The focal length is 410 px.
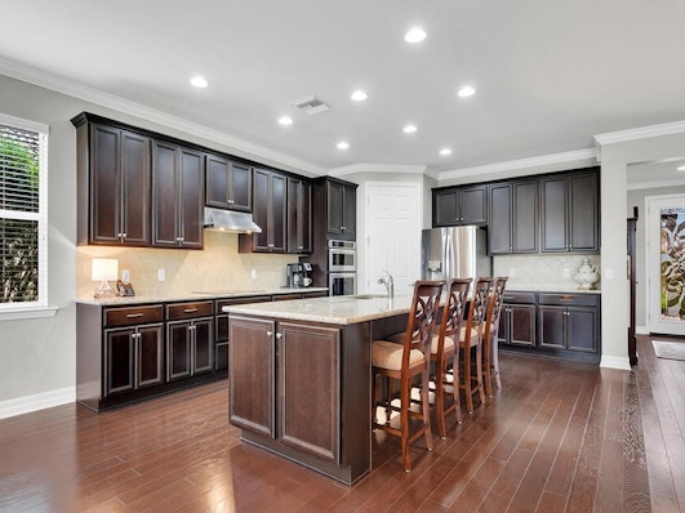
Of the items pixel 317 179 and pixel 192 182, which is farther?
pixel 317 179

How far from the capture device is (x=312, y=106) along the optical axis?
165 inches

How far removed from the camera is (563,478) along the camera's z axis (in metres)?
2.41

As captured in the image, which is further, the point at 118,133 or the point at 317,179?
the point at 317,179

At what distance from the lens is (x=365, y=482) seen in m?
2.33

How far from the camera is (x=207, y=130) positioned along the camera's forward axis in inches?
191

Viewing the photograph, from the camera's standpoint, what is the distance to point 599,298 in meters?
5.32

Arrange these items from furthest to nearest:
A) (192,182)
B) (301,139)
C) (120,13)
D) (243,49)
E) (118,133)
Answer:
1. (301,139)
2. (192,182)
3. (118,133)
4. (243,49)
5. (120,13)

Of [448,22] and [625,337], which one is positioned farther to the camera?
[625,337]

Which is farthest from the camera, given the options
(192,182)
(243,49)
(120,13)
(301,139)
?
(301,139)

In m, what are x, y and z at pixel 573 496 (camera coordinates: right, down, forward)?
(1.22, 1.27, 2.22)

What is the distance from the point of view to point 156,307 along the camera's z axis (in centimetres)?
370

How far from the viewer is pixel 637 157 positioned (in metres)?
5.09

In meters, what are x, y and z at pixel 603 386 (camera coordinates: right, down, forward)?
(2.65, 1.33, 4.32)

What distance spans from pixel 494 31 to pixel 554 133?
2669 millimetres

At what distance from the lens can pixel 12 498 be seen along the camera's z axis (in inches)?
79.7

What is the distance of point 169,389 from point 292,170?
3720mm

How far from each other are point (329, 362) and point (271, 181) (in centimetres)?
366

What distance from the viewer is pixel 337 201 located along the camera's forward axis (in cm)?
624

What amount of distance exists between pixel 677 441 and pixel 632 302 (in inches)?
120

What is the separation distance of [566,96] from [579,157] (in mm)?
2211

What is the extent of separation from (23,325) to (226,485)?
2.39 m

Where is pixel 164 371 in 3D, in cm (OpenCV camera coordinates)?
(-169, 109, 374)
